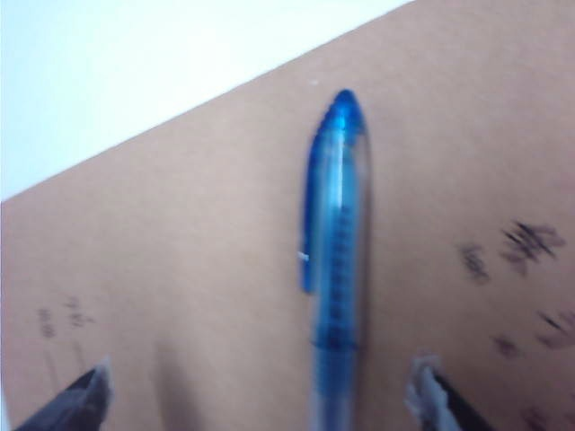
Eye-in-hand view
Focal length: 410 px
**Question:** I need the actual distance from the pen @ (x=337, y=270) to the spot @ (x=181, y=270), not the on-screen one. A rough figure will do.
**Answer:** Just about 0.05 m.

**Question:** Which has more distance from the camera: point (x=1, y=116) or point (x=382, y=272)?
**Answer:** Point (x=1, y=116), it's more distant.

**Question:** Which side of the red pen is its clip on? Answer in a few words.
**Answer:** The pen is blue; its clip is on the left

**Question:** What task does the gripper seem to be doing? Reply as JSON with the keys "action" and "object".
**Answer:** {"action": "reaching to grasp", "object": "pen"}

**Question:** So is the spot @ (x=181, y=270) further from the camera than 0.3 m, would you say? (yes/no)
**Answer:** No

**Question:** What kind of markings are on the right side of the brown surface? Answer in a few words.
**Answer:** Dark, blurry marks like handwriting

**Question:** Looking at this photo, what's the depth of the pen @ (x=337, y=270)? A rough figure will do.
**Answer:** It's roughly 0.11 m from the lens.

